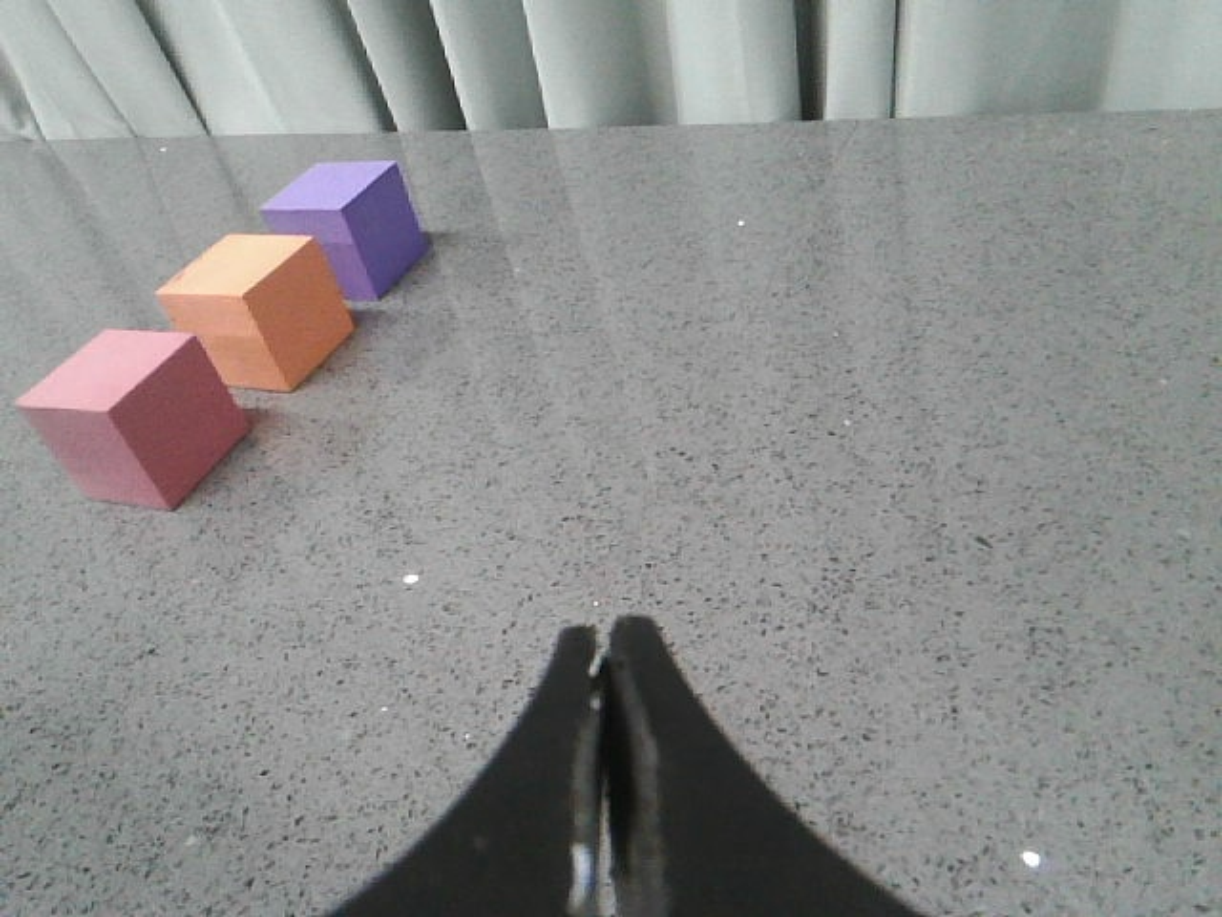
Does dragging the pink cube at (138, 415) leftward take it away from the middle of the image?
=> yes
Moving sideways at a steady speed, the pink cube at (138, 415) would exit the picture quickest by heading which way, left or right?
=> left
